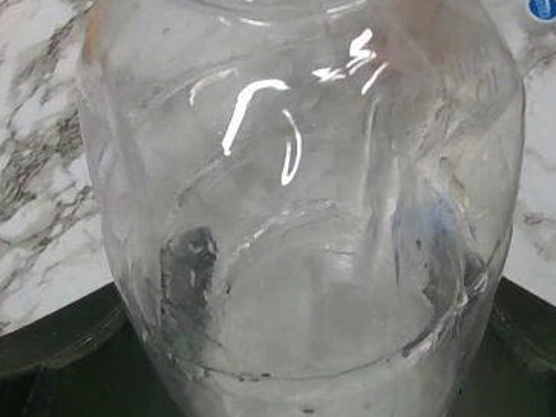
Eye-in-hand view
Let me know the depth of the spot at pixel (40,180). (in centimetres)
About 42.5 centimetres.
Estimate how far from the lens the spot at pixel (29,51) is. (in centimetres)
45.6 centimetres or so.
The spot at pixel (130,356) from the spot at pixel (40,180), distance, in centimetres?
Looks like 35.8 centimetres.
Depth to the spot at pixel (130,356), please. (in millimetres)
The depth is 96 millimetres.
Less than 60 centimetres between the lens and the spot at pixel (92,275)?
Yes
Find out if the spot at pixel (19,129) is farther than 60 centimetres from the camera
No
